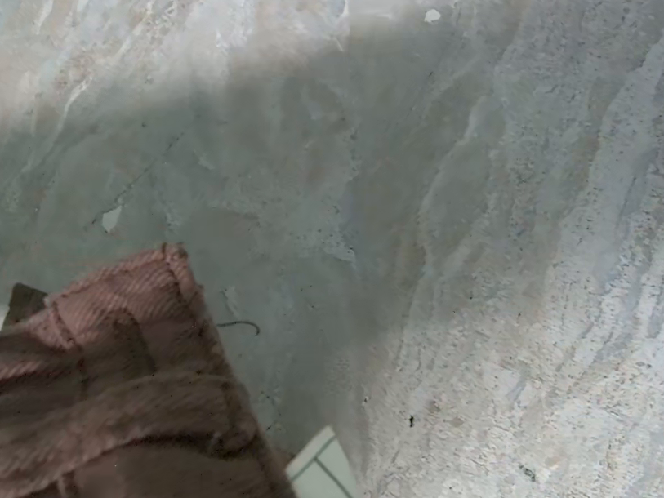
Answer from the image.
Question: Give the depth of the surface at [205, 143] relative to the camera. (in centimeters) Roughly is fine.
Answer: 37 cm

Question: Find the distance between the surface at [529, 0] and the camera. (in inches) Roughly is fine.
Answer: 12 in

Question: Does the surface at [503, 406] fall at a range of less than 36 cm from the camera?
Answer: yes

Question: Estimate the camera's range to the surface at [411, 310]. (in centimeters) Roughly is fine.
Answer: 30 cm

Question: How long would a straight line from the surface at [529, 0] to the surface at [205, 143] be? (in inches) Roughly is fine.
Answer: 8 in

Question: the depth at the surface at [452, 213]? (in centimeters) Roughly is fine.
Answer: 30 cm

